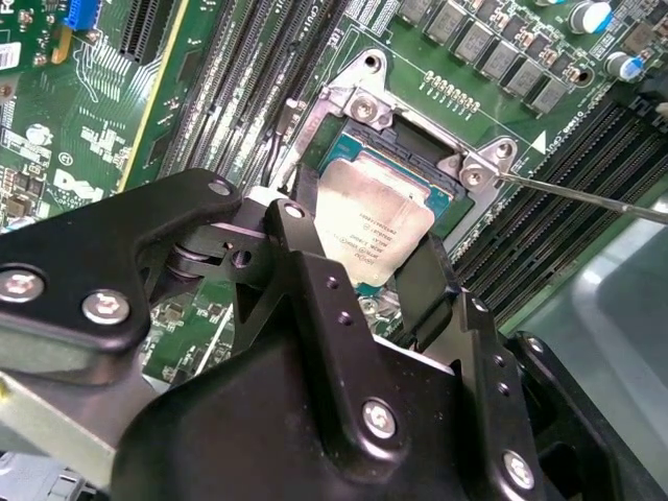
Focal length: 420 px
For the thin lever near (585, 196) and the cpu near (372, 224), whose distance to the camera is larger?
cpu
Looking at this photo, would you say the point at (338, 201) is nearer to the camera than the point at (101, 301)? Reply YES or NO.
NO
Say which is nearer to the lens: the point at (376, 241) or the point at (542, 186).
point at (542, 186)
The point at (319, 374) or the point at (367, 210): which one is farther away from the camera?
point at (367, 210)
